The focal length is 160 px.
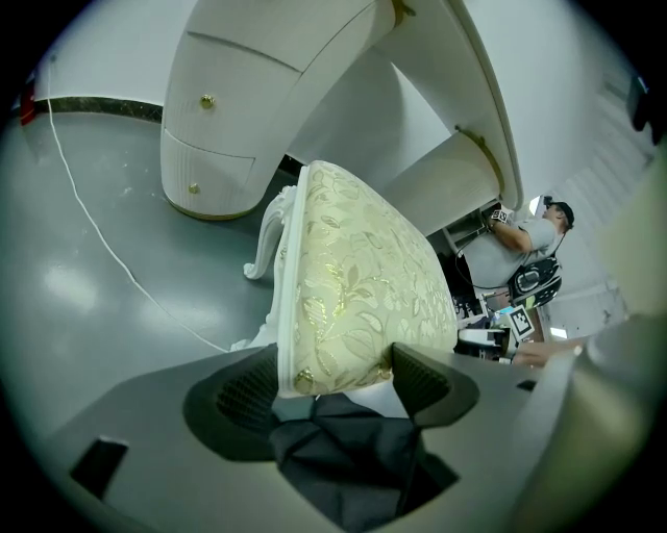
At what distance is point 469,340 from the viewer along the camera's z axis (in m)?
0.215

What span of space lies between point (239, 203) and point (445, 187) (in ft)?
2.240

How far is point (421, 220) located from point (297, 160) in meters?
0.692

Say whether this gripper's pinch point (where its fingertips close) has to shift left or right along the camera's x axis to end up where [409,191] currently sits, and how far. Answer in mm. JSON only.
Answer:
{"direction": "right", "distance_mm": 266}

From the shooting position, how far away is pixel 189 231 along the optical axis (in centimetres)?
37.6

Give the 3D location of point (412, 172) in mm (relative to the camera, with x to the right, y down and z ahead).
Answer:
(289, -353, 501)

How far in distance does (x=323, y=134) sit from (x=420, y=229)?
639mm

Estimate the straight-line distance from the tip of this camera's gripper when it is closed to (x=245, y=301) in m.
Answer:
0.413

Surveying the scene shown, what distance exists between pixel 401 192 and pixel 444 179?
0.524 feet

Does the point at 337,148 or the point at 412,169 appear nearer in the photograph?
the point at 412,169

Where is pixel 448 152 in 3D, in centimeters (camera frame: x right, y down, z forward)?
(38.3, -38.5, 39.1)

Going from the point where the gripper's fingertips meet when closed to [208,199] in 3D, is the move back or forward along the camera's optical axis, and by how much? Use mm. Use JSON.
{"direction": "forward", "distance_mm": 246}

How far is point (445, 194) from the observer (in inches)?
17.60

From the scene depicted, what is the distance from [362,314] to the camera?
93 millimetres

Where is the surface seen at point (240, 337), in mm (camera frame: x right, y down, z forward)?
(-258, 195, 371)

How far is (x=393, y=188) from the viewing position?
56.0cm

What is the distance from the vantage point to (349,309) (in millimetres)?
91

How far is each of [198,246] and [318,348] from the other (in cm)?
51.6

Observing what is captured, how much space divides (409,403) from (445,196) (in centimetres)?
60.5

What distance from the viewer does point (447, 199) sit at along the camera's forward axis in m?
0.454

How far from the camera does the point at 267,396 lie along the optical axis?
2.59 inches

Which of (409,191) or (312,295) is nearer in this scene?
(312,295)

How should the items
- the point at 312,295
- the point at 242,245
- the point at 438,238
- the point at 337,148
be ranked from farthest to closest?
the point at 438,238, the point at 337,148, the point at 242,245, the point at 312,295

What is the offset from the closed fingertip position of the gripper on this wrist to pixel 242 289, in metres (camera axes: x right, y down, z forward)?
(-0.282, 0.016, 0.316)

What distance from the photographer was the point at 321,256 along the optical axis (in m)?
0.096

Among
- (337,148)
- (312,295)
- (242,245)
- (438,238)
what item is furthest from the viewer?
(438,238)
